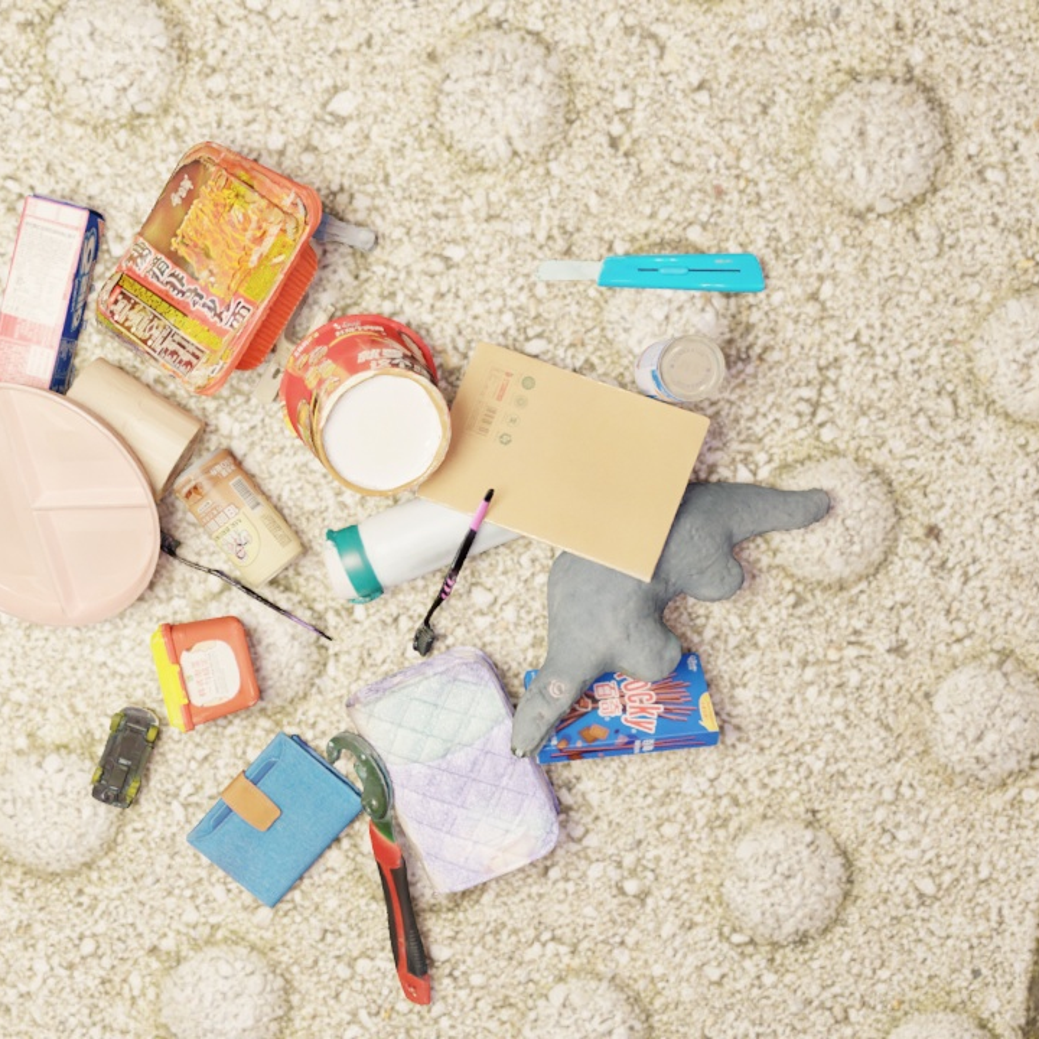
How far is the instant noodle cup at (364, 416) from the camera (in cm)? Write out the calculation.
Opposite edges: (364, 314), (365, 494)
Actual size: about 14.8 cm
Size in pixels = sqrt((365 - 364)^2 + (494 - 314)^2) = 180 px
Focal length: about 1320 px
Depth = focal length * actual size / size in pixels = 1320 * 14.8 / 180 = 108.5 cm
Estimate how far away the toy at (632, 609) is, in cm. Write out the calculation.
Opposite edges: (529, 685), (831, 508)
Actual size: about 29.7 cm
Size in pixels = sqrt((831 - 529)^2 + (685 - 508)^2) = 350 px
Depth = focal length * actual size / size in pixels = 1320 * 29.7 / 350 = 112.0 cm
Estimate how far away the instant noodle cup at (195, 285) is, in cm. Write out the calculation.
Opposite edges: (282, 175), (162, 369)
Actual size: about 18.7 cm
Size in pixels = sqrt((282 - 162)^2 + (369 - 175)^2) = 228 px
Depth = focal length * actual size / size in pixels = 1320 * 18.7 / 228 = 108.3 cm
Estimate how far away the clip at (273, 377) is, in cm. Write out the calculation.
Opposite edges: (327, 299), (256, 405)
Actual size: about 11.0 cm
Size in pixels = sqrt((327 - 256)^2 + (405 - 299)^2) = 128 px
Depth = focal length * actual size / size in pixels = 1320 * 11.0 / 128 = 113.4 cm
